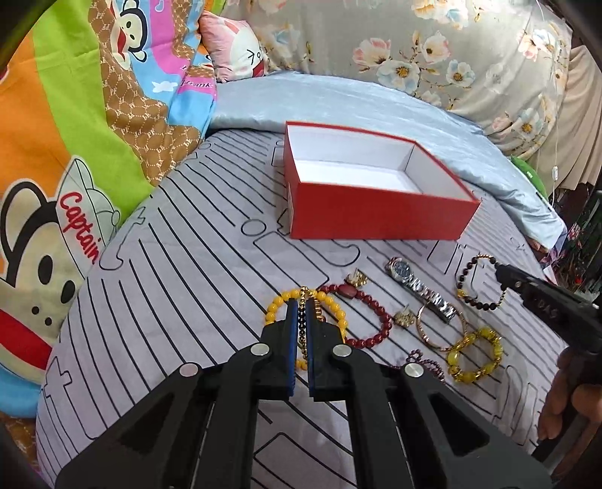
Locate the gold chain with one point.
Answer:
(301, 338)

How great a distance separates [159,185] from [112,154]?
0.086 metres

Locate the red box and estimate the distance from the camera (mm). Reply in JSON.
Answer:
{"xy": [376, 214], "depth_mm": 215}

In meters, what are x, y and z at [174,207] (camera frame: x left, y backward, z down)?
(0.149, -0.240, -0.043)

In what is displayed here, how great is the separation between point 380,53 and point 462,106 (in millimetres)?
527

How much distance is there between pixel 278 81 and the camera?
76.1 centimetres

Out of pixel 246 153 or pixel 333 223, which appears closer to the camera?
pixel 333 223

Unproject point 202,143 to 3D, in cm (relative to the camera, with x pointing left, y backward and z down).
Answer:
(18.8, -38.5, -19.4)

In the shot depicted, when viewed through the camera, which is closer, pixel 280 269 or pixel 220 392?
pixel 220 392

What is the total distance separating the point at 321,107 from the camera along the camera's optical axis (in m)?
0.501

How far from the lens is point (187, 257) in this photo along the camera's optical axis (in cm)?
19.7

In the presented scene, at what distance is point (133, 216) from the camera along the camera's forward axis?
0.224 m

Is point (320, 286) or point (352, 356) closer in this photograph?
point (352, 356)

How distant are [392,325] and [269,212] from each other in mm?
172

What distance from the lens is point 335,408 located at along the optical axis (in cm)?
12.8

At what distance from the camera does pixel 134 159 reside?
268 millimetres

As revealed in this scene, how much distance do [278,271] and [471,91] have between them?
136.9 cm

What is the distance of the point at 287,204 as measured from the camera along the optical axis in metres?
0.268

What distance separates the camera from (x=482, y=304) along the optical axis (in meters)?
0.195
